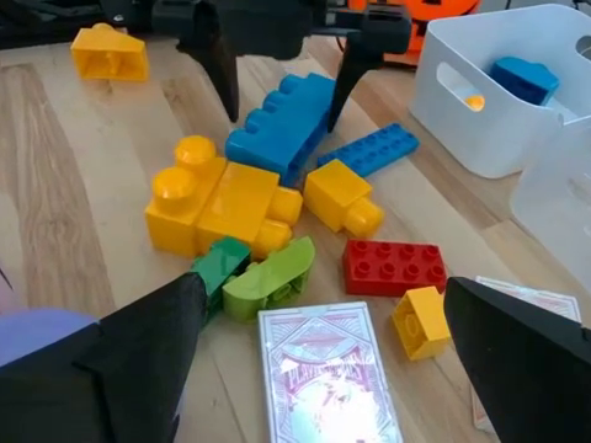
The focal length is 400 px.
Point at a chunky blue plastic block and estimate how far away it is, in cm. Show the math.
Pixel: (286, 122)
Endpoints: (261, 107), (319, 141)
Apparent size = sqrt((319 - 261)^2 + (141 - 107)^2) = 67 px
True size: about 5.8 cm
Distance = focal length * true size / apparent size = 400 * 5.8 / 67 = 34.6 cm
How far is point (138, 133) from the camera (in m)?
0.345
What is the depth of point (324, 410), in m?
0.203
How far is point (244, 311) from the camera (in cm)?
23.4
